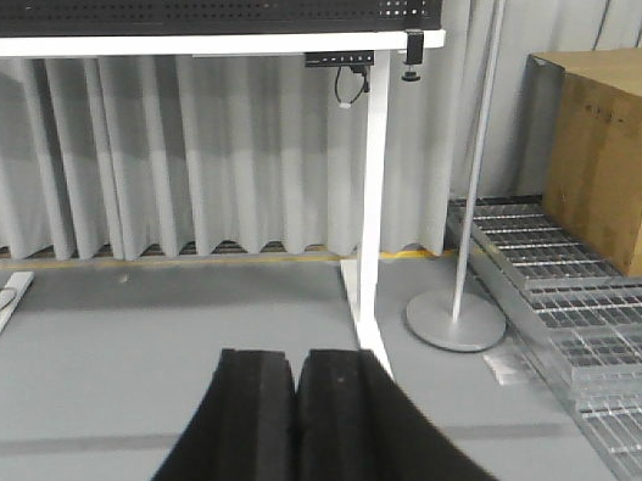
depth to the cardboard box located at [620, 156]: 1575 millimetres.
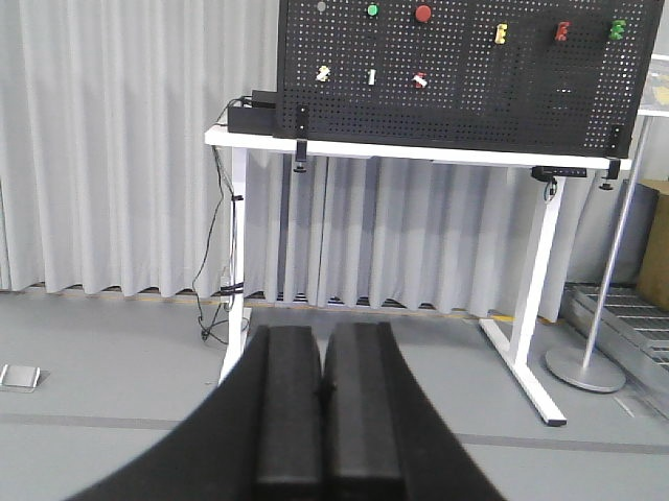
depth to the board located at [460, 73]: 1363 millimetres.
